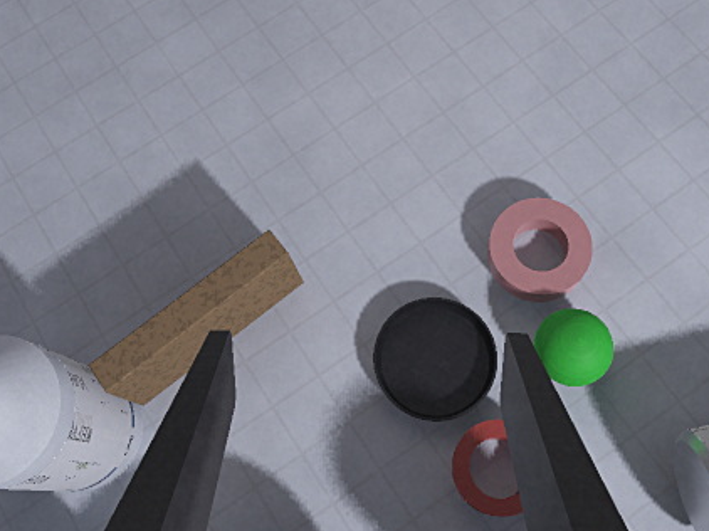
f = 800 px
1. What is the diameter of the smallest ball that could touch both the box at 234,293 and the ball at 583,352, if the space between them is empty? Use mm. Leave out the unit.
139
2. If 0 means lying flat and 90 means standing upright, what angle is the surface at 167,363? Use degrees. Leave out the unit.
90
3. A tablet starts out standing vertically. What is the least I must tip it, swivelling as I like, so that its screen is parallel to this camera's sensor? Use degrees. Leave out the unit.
73
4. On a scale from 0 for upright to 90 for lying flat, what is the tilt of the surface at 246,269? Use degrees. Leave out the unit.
89
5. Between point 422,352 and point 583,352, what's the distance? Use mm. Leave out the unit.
93
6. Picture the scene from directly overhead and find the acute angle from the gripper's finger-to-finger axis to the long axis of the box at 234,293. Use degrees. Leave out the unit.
39
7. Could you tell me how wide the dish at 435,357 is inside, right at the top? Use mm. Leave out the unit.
67
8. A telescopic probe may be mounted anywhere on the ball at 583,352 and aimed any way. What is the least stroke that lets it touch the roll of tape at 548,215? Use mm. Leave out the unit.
11
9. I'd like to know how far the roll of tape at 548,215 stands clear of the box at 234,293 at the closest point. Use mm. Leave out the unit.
112
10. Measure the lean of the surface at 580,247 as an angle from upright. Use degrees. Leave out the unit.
90
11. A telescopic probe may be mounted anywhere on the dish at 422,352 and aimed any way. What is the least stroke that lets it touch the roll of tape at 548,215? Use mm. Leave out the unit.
25
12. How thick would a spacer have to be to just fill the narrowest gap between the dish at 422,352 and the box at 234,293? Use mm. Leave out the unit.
57
